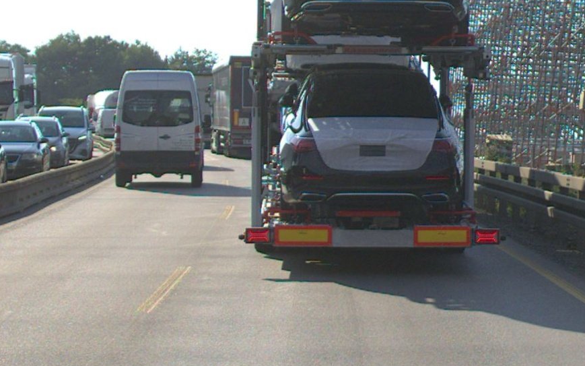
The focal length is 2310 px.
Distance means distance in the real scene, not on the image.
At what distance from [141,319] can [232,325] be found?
2.97 feet

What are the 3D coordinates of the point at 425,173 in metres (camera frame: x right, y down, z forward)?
(1.29, -0.09, 22.33)

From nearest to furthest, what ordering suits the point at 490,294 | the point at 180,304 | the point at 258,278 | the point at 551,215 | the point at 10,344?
1. the point at 10,344
2. the point at 180,304
3. the point at 490,294
4. the point at 258,278
5. the point at 551,215

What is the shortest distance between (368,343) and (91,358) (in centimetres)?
214

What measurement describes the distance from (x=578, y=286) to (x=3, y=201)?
567 inches

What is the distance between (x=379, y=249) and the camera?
22257 millimetres

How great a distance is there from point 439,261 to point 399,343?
30.4 ft

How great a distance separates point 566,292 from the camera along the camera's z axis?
20.8 meters

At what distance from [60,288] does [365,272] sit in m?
3.99

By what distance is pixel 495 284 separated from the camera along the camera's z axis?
2182 centimetres

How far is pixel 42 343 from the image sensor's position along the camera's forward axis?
15750mm

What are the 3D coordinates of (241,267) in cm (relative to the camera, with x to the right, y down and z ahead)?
(-53, 87, 2396)

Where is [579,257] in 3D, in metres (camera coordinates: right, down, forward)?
(3.29, 0.85, 26.37)

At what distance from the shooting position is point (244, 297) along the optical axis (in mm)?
20070

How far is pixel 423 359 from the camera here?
1501 centimetres

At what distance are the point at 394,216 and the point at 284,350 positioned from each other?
8706 millimetres

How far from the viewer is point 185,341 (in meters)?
16.0

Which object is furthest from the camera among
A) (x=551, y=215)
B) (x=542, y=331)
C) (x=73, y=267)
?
(x=551, y=215)

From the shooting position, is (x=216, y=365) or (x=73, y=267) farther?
(x=73, y=267)

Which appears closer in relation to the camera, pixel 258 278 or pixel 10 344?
pixel 10 344

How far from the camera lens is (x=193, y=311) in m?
18.5

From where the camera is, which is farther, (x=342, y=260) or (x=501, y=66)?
(x=501, y=66)

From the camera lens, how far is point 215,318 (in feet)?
58.4
